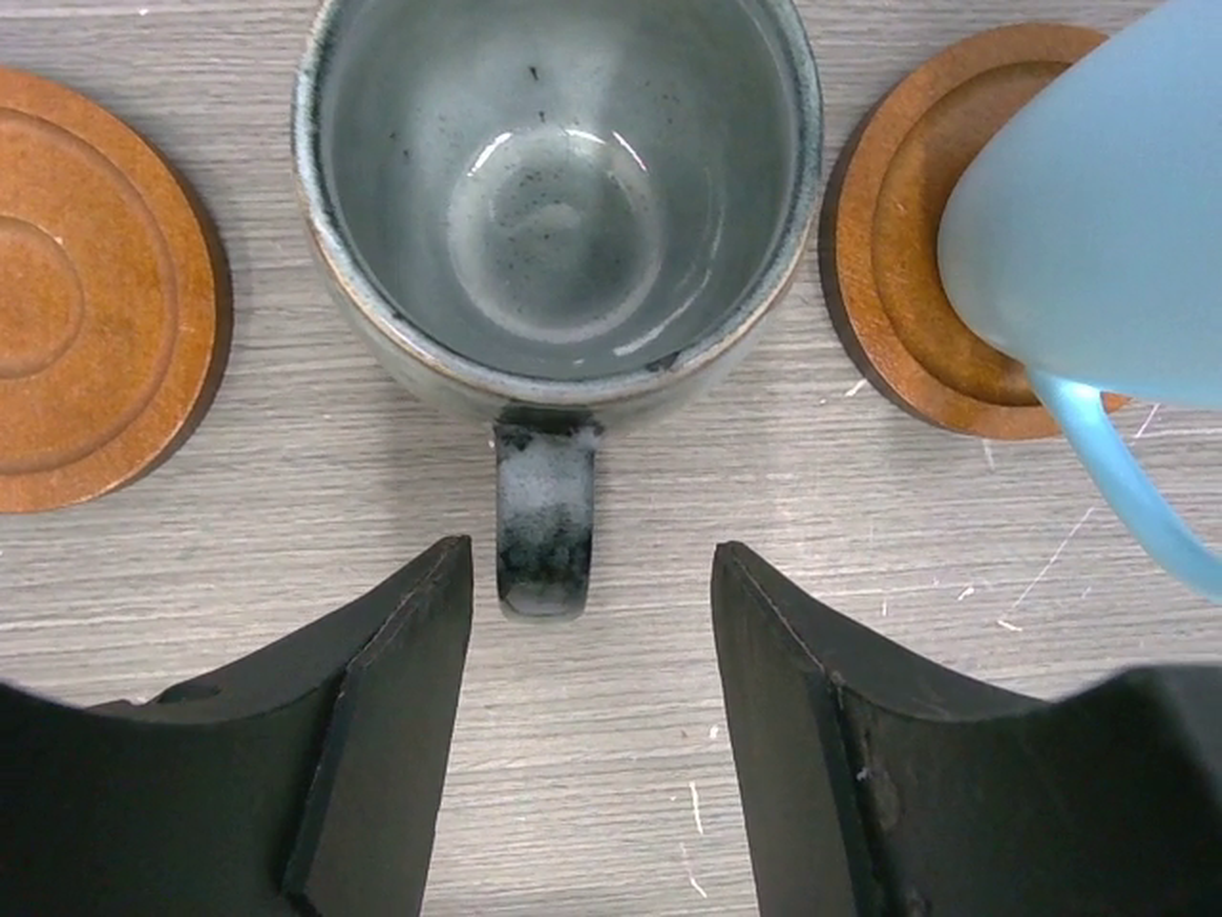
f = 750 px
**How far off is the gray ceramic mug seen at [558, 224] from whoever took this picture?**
19.1 cm.

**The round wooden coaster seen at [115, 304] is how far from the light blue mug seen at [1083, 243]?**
21.9 cm.

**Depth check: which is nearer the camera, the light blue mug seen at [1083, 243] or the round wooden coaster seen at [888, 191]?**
The light blue mug.

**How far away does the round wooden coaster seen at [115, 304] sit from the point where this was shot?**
18.9 cm.

